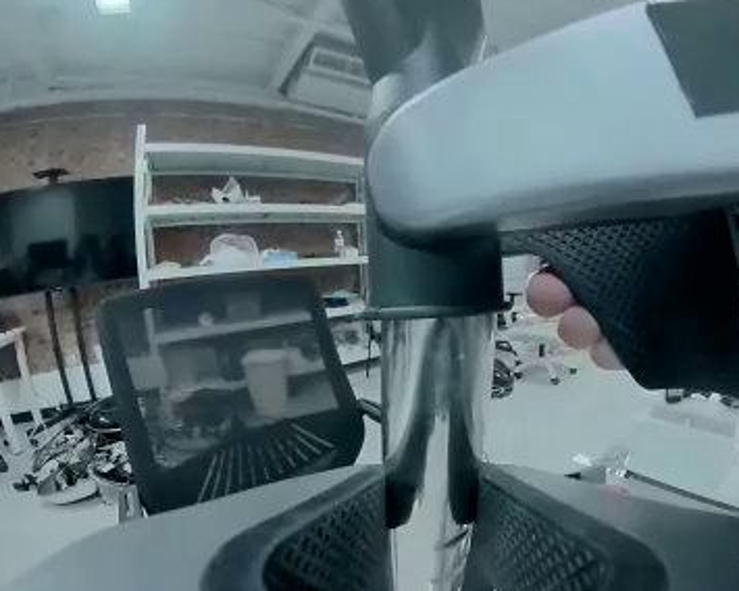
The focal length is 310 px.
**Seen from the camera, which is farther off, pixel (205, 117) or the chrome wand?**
Pixel (205, 117)

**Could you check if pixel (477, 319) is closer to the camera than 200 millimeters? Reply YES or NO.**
YES

